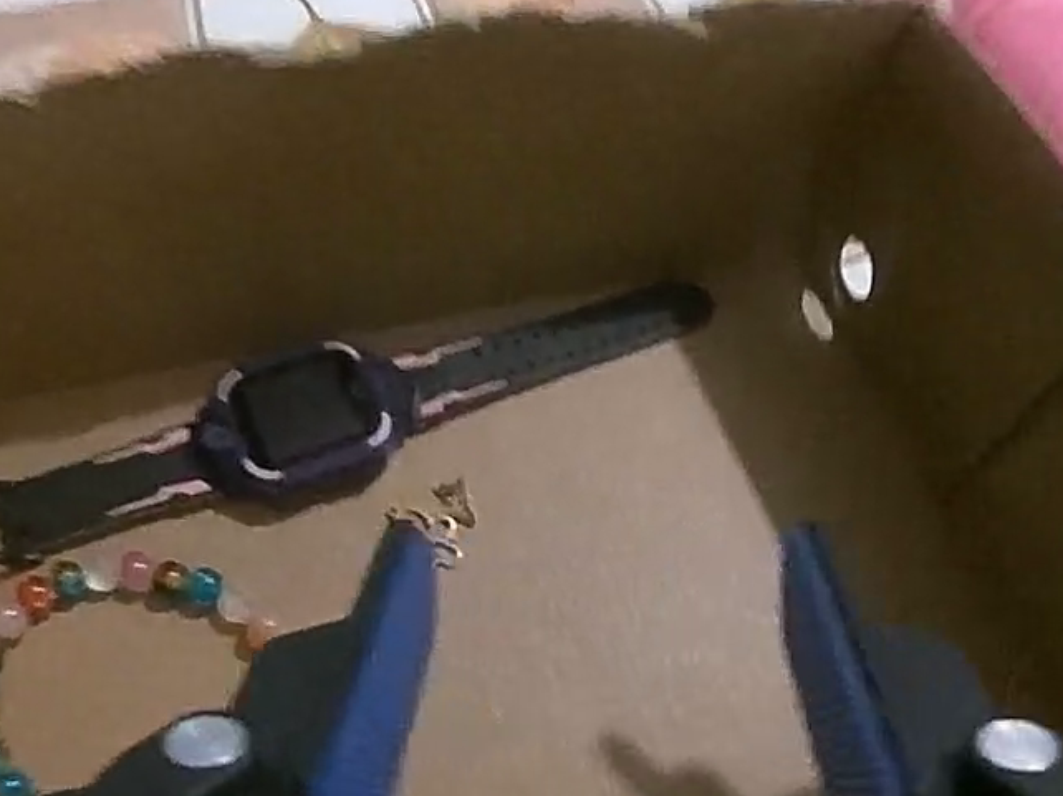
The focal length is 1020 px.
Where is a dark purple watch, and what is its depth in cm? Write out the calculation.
Location: (305, 422)
Edges: (313, 347), (353, 487)
Apparent span = √((353 − 313)² + (487 − 347)²) = 146 px
Actual span ≈ 4.0 cm
Distance = focal length × actual span ÷ apparent span = 1020 × 4.0 ÷ 146 = 27.9 cm
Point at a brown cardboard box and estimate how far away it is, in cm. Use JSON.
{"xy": [37, 280], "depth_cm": 22.2}
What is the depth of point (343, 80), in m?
0.221
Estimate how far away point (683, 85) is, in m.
0.266
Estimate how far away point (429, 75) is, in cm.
23.0
